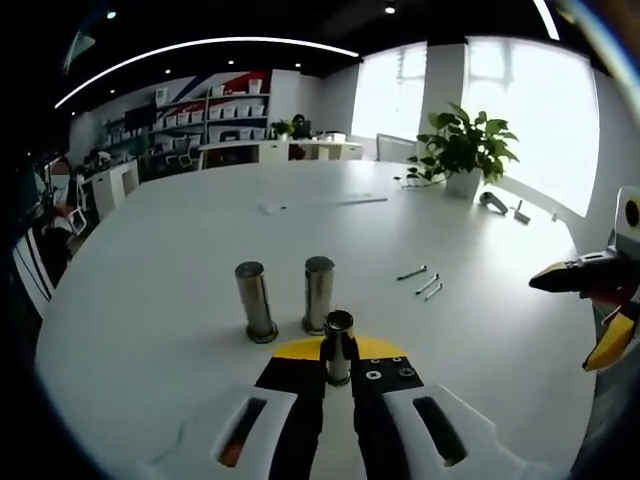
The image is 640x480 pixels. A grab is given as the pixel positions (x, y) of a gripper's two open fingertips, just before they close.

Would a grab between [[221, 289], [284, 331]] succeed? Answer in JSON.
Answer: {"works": true}

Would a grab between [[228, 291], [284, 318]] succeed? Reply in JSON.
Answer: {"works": true}

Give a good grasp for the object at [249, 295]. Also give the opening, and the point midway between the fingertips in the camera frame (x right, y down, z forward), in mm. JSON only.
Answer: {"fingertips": [[228, 308], [283, 298]], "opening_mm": 42, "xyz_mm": [-55, 42, 140]}

